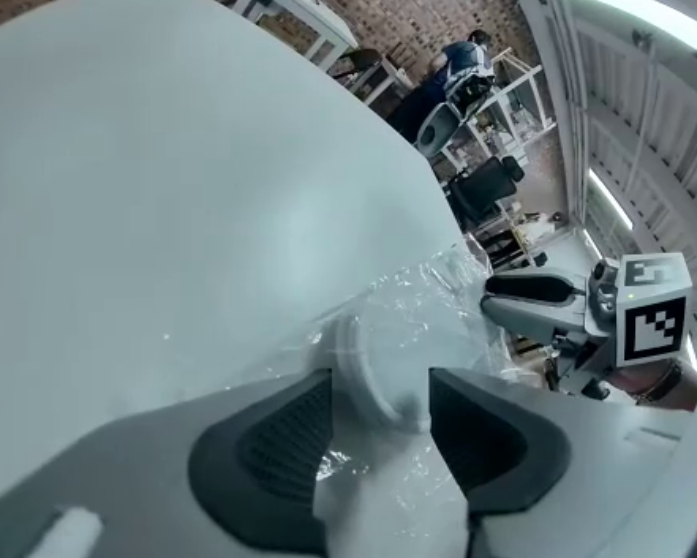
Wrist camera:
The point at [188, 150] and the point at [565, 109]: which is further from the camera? point at [565, 109]
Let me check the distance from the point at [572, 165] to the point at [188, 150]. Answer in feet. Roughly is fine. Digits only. 19
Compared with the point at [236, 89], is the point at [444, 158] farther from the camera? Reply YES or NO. YES
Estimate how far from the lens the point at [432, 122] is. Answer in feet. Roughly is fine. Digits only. 6
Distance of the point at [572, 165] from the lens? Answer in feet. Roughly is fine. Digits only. 10
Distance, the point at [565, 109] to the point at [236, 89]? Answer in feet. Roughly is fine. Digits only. 15
